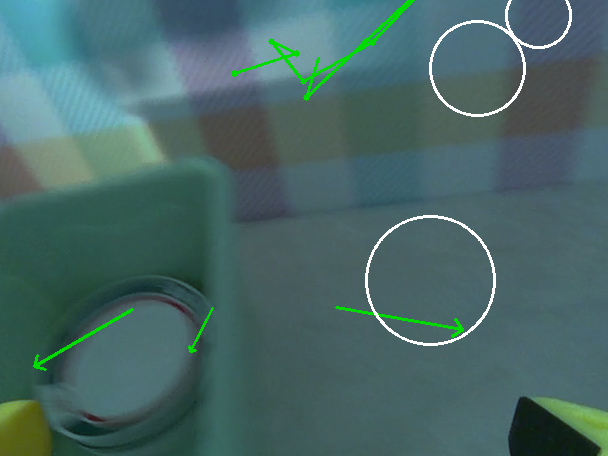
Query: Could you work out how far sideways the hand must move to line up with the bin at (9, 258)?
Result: left by 0.254m
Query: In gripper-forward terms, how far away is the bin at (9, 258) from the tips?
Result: approximately 0.326m
